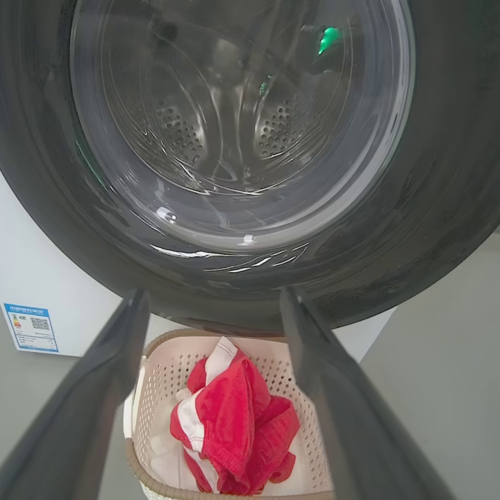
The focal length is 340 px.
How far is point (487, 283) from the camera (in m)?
1.100
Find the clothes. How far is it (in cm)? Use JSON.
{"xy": [229, 424], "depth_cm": 44.6}
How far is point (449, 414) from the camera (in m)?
0.663
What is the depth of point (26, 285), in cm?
49.2
